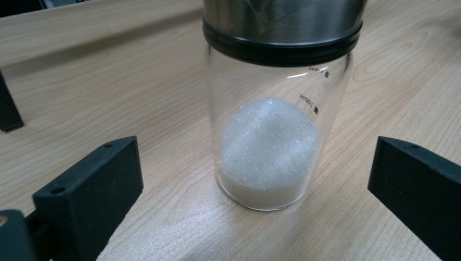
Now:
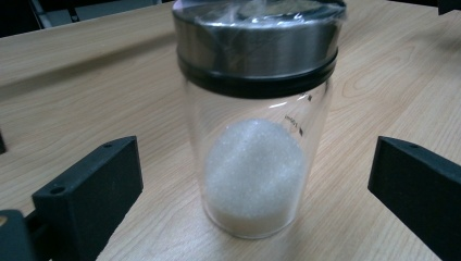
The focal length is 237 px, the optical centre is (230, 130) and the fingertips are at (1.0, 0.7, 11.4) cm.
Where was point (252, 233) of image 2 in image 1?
[266, 205]
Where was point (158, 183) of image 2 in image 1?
[172, 158]
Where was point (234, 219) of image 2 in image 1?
[249, 190]
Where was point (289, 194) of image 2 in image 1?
[303, 167]
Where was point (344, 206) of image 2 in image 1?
[353, 183]
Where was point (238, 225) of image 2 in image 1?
[253, 197]
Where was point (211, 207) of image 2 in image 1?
[226, 179]
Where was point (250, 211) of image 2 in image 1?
[265, 183]
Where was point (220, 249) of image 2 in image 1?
[233, 220]
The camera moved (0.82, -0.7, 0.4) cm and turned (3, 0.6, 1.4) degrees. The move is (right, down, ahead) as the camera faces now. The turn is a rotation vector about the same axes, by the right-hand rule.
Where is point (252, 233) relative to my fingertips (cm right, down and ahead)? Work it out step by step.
Same point in image 1: (266, 205)
Lens distortion: small
With the camera's turn undone = (266, 205) rotated by (-3, -0.6, -1.4) degrees = (266, 218)
Shift in y = 218 − 233 = -15 px
Pixels from centre = 218 − 130 = 88 px
Depth = (focal length × move down − pixels from centre × move ahead) / shift = (237 × (-0.7) − 88 × 0.4) / (-15) = (-165.9 − 35.2) / (-15) = -201.1 / (-15) = 13.4 cm
Right of the camera = (x − centre x) × depth / focal length = (252 − 230) × 13.4 / 237 = 1.2 cm
Down from the camera = (y − centre y) × depth / focal length = (233 − 130) × 13.4 / 237 = 5.8 cm
Offset = (right, down, depth) − fingertips = (1.2, 5.8, 13.4) − (1.0, 0.7, 11.4) = (0.2, 5.1, 2.0) cm
Would closing now pinch that exact spot? no
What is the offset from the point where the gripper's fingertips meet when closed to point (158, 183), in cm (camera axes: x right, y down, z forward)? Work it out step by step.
Same point in image 1: (172, 158)
Lens distortion: small
With the camera's turn undone = (172, 158) rotated by (-3, -0.6, -1.4) degrees = (170, 172)
Shift in x = 170 − 158 = 12 px
Pixels from centre = 170 − 230 = -60 px
Depth = (focal length × move right − pixels from centre × move ahead) / shift = (237 × 0.82 − (-60) × 0.4) / 12 = (194.34 − (-24)) / 12 = 218.34 / 12 = 18.2 cm
Right of the camera = (x − centre x) × depth / focal length = (158 − 230) × 18.2 / 237 = -5.5 cm
Down from the camera = (y − centre y) × depth / focal length = (183 − 130) × 18.2 / 237 = 4.1 cm
Offset = (right, down, depth) − fingertips = (-5.5, 4.1, 18.2) − (1.0, 0.7, 11.4) = (-6.5, 3.4, 6.8) cm
Would closing now pinch that exact spot? no
